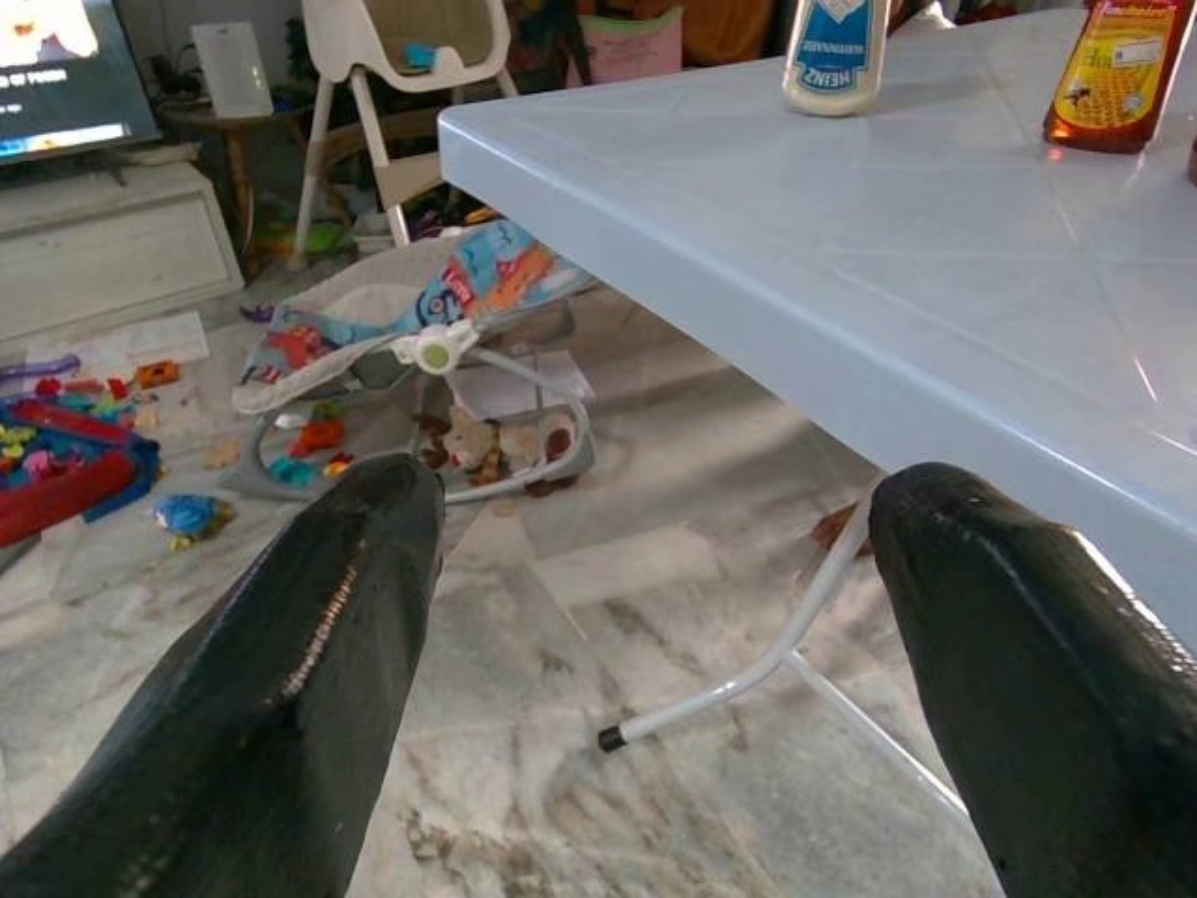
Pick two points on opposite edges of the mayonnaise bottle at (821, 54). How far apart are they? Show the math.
Actual size ≈ 5.9 cm
Edges: (787, 50), (884, 62)
Apparent size = √((884 − 787)² + (62 − 50)²) = 98 px
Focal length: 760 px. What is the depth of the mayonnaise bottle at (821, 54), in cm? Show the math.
Distance from the camera = focal length × actual size / apparent size = 760 × 5.9 / 98 = 45.8 cm
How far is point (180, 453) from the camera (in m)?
1.396
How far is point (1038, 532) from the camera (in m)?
0.074
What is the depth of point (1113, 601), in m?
0.065
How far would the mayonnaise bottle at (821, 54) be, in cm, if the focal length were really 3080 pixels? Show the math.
Distance from the camera = focal length × actual size / apparent size = 3080 × 5.9 / 98 = 185.4 cm
